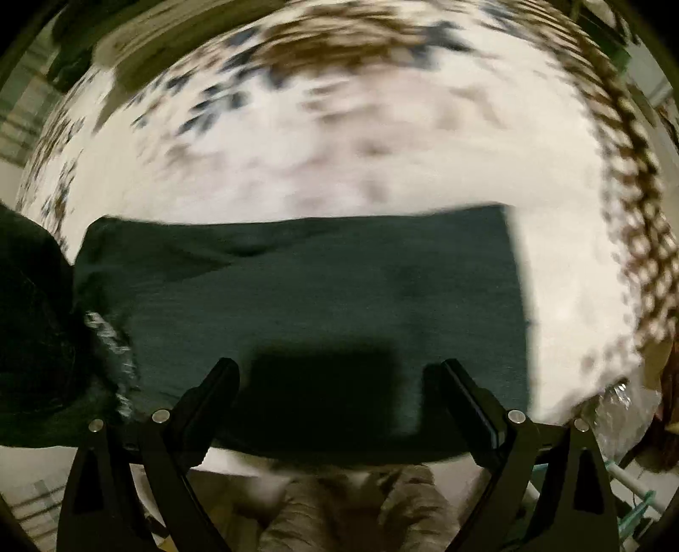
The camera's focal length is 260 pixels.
the spot at pixel column 467, row 392 observed depth ... 8.4 cm
farther from lens, the spot at pixel column 359, row 408 or the spot at pixel column 518, row 421 ... The spot at pixel column 359, row 408
sensor-to-spot at pixel column 191, row 421 distance ... 6.7 cm
